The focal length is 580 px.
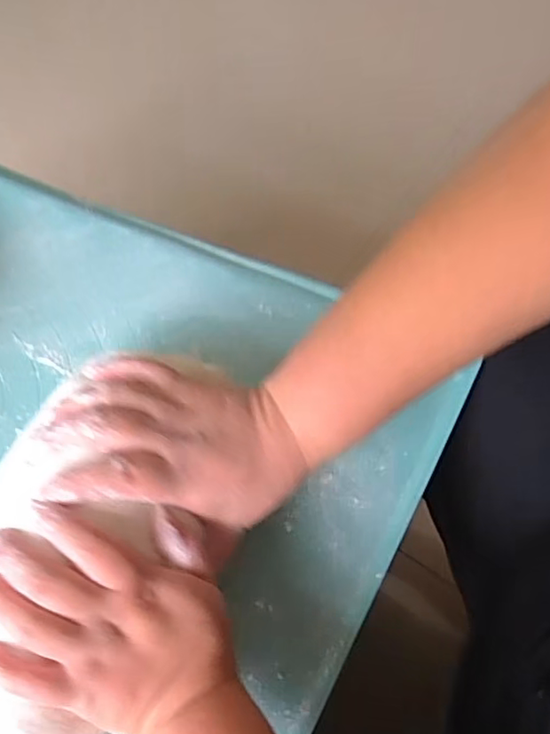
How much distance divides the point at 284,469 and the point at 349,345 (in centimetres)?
6.9

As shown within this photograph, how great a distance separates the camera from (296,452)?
0.313 metres

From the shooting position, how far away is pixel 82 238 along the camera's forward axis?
0.490 meters

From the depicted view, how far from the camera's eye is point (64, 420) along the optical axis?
296 millimetres

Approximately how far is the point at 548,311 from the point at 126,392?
21.0cm

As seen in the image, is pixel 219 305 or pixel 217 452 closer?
pixel 217 452

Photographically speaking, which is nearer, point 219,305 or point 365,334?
point 365,334

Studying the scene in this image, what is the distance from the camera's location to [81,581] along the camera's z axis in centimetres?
24.7

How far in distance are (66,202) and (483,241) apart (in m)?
0.336

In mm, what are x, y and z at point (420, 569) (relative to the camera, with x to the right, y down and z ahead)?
(205, 295, 831)

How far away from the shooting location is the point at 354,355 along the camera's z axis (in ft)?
1.030

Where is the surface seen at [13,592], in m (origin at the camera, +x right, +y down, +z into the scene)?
(-0.121, 0.103, 0.240)

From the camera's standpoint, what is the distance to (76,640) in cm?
23.7

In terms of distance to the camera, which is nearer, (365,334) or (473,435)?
(365,334)

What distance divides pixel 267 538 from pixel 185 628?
114mm

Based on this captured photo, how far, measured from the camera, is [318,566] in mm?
358

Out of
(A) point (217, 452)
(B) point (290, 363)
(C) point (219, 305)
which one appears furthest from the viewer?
(C) point (219, 305)

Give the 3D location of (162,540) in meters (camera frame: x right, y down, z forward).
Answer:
(-0.057, 0.088, 0.281)

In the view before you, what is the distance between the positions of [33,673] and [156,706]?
0.200ft

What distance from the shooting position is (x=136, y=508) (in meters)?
0.281

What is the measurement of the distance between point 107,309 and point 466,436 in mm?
298

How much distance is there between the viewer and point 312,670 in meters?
0.320

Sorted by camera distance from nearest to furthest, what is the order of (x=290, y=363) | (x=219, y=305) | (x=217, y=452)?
1. (x=217, y=452)
2. (x=290, y=363)
3. (x=219, y=305)
